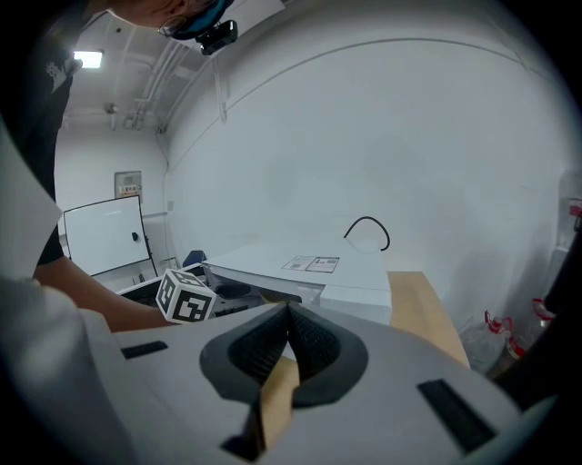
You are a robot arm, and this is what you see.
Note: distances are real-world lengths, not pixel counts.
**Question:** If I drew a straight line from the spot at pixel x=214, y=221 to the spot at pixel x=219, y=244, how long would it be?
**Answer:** Straight line: 228 millimetres.

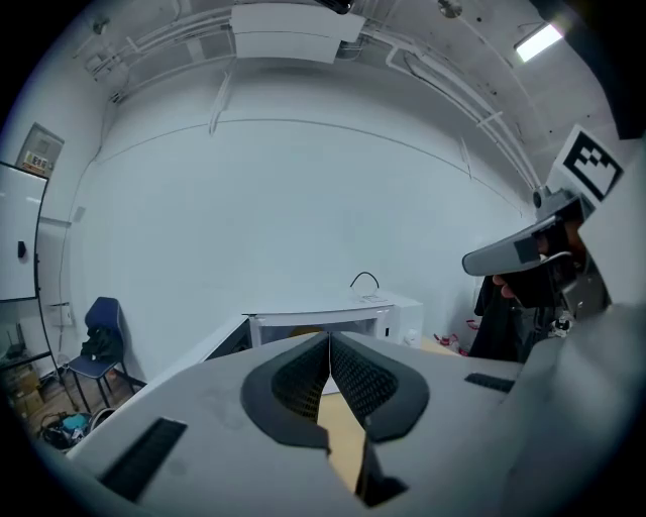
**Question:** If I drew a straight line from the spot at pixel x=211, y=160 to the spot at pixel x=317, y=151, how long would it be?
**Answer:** Straight line: 686 millimetres.

